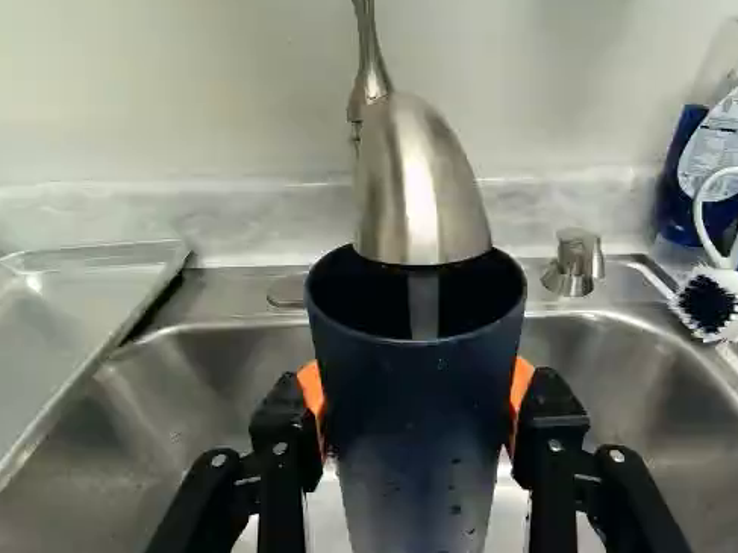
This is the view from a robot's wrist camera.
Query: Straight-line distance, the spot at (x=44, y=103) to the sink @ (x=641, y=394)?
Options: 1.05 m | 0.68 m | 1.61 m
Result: 0.68 m
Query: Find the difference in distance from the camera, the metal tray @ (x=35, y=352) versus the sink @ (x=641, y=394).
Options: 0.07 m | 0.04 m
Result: 0.07 m
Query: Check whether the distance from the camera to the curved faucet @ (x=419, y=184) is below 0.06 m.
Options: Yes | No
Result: No
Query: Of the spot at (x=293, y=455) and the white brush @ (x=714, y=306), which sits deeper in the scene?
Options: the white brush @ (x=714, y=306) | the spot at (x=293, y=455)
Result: the white brush @ (x=714, y=306)
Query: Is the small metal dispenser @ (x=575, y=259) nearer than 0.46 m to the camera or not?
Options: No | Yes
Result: Yes
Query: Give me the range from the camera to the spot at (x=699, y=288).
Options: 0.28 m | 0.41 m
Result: 0.28 m
